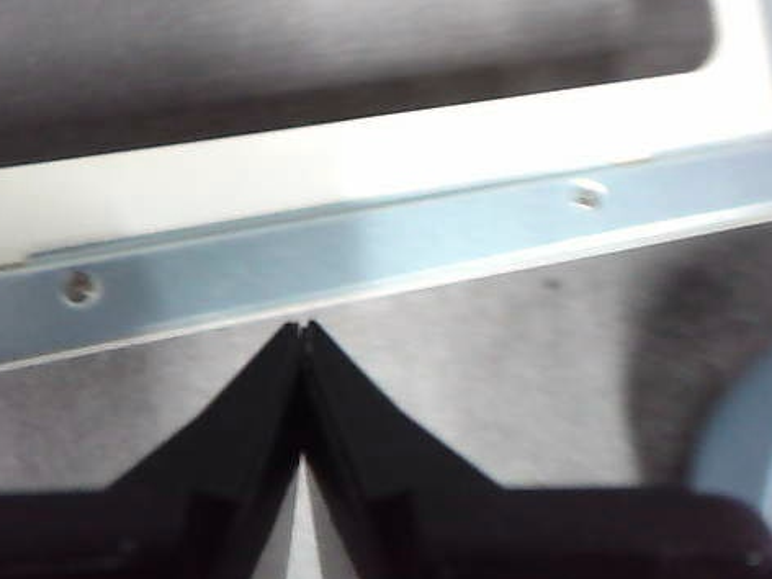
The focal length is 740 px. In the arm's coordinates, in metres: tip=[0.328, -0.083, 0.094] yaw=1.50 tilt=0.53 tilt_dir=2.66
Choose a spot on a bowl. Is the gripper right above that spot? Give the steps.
Bowl: pixel (763, 422)
Going straight down, the gripper lands at: (236, 340)
Error right in the image ≈ 0.134 m
Error up in the image ≈ -0.022 m
Image right, in the arm's axes = (cos(yaw), sin(yaw)) = (cos(1.50), sin(1.50)) = (0.071, 0.997)
Image up, in the arm's axes = (-sin(yaw), cos(yaw)) = (-0.997, 0.071)
Move = error right × image right + error up × image up = 0.134 × (0.071, 0.997) + (-0.022) × (-0.997, 0.071) = (0.031, 0.132) m
New position = tip + move = (0.328, -0.083) + (0.031, 0.132) = (0.359, 0.049) m
Length of the move = √(0.031² + 0.132²) = 0.136 m
Lined up (within 0.02 m)? 0.136 ≥ 0.02, so no
